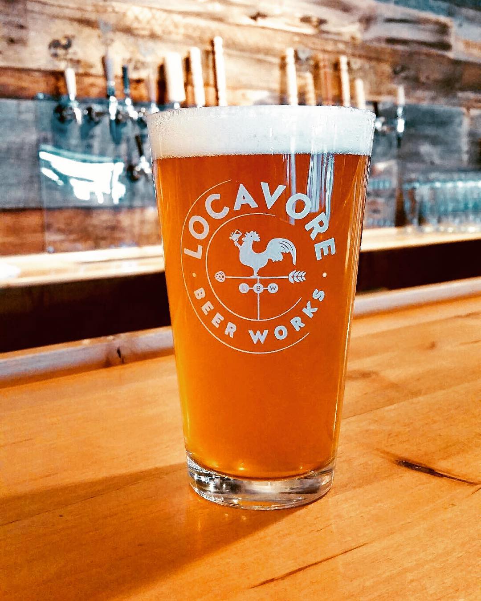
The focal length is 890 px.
the white beer foam near <261, 130> z distance from camera - 33 cm.
the white beer foam near <261, 130> length estimate - 8 cm.
the pint glass near <262, 290> measured length - 15 cm.
the glass base near <259, 488> major axis length - 5 cm.
